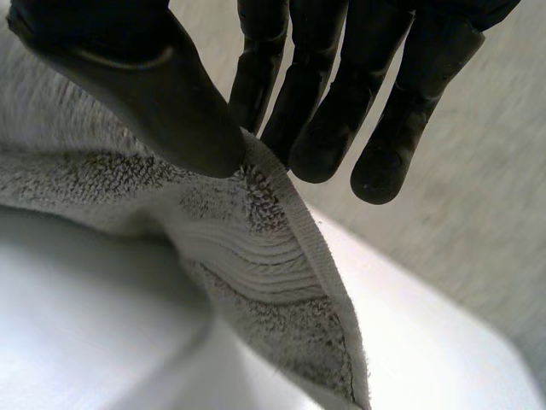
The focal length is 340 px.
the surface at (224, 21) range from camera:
718 millimetres
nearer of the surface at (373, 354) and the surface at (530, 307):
the surface at (373, 354)
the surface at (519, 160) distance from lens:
548 millimetres
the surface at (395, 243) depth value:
648 millimetres
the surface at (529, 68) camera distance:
526 millimetres
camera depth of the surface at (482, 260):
592 millimetres
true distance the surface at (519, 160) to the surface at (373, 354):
409 millimetres
